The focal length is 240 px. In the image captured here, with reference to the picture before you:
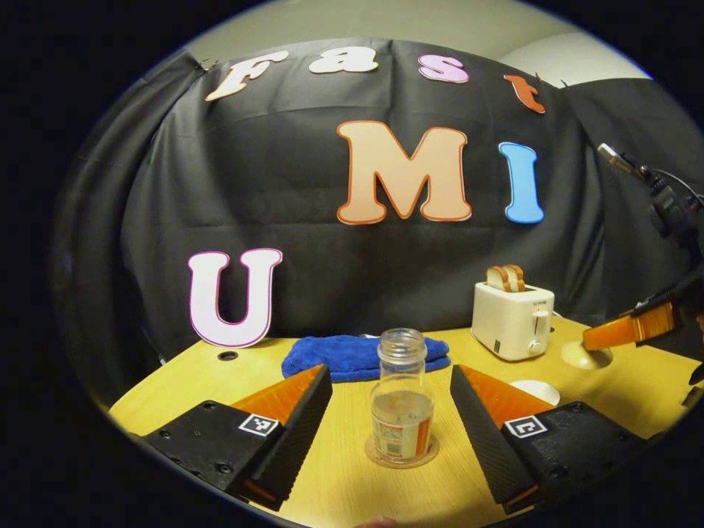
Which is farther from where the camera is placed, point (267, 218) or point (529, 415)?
point (267, 218)

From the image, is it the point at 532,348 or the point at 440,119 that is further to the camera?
the point at 440,119

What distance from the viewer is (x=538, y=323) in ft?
1.102

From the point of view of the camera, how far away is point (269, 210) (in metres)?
0.567

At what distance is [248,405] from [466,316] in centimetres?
62.8

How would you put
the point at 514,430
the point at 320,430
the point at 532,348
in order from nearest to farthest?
the point at 514,430 → the point at 320,430 → the point at 532,348

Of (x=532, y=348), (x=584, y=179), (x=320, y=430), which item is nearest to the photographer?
(x=320, y=430)

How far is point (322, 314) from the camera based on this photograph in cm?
60.6

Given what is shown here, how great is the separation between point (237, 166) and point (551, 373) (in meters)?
0.932

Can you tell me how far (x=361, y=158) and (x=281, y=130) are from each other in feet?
0.842

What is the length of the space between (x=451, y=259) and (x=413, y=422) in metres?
0.517

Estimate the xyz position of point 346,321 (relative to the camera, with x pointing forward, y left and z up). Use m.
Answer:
(0.611, 0.018, -0.174)

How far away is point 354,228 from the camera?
57.0 cm

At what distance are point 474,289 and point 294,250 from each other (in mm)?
493

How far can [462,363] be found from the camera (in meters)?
0.402

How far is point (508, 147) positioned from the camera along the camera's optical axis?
52.0 cm

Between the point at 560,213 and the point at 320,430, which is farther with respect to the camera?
the point at 560,213

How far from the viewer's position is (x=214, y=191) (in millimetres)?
559

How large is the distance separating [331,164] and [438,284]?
1.501 ft

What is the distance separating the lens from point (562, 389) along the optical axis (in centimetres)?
22.1

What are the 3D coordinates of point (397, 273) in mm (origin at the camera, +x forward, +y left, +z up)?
(591, -117, -27)

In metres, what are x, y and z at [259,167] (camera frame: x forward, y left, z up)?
(0.549, 0.258, 0.288)

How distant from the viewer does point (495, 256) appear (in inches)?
22.54
